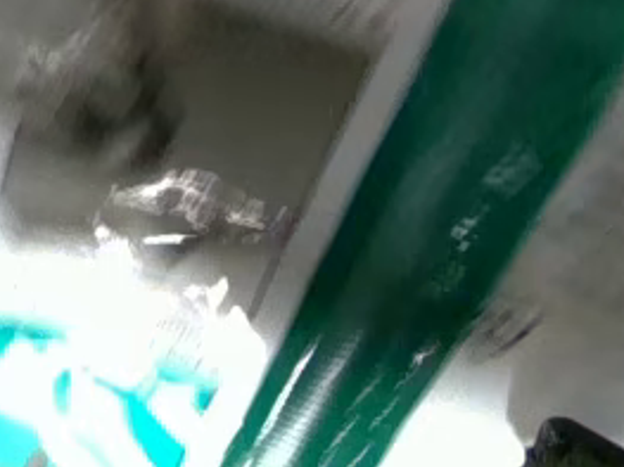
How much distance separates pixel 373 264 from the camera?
93 millimetres

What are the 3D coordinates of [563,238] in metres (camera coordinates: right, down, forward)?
(0.028, 0.000, 0.094)

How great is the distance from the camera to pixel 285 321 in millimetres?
94

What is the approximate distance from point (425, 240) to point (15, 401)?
55mm

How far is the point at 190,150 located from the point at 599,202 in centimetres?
4.6

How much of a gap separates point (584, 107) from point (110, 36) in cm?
5.2

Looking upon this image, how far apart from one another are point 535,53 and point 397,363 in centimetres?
3.9

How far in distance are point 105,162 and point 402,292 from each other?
3.8cm

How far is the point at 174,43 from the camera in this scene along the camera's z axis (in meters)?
0.08

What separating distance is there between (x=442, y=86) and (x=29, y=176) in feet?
0.15

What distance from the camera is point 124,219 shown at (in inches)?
3.46

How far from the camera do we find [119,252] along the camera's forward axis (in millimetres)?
89

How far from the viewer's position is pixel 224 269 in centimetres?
9.1

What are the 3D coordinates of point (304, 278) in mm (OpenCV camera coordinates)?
(-1, 5, 93)

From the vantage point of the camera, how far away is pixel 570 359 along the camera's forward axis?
100 mm

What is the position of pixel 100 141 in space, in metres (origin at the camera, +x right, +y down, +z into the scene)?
(-0.024, -0.010, 0.085)

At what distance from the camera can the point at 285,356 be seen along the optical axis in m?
0.10

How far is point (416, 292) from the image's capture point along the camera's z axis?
9.5cm
